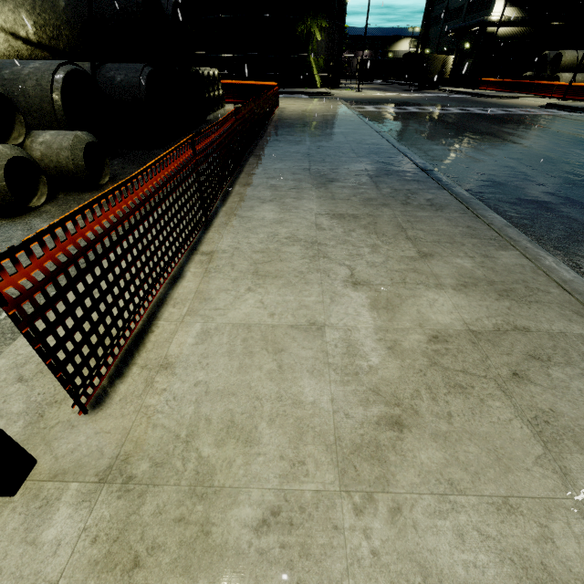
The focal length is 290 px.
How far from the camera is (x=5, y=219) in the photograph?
451cm

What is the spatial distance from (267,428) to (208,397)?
464 millimetres

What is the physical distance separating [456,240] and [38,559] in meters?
4.58

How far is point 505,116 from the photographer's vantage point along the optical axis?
56.1ft

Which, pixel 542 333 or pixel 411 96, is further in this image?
pixel 411 96

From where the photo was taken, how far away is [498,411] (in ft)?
6.30

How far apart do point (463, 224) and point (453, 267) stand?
1336mm

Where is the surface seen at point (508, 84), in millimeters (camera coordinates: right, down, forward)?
(24446, -23417, 32938)

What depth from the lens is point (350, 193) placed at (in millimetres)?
5234

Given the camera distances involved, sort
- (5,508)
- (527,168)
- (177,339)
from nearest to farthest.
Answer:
(5,508)
(177,339)
(527,168)

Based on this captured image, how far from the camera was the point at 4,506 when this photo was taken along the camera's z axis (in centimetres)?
146

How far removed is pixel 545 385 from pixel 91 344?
3107 millimetres

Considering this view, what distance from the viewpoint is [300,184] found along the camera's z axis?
561 cm

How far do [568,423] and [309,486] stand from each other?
5.59 feet

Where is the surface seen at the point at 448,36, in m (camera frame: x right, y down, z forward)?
(24.49, -40.05, 45.69)

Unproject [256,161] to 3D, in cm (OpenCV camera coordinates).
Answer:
(-83, -308, 692)

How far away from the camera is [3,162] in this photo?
13.9 feet

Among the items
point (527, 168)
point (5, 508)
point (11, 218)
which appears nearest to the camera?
point (5, 508)

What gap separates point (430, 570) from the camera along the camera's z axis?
130 cm

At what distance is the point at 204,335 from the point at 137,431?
0.84 meters

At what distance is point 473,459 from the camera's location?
1677 millimetres

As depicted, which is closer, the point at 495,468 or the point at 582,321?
the point at 495,468
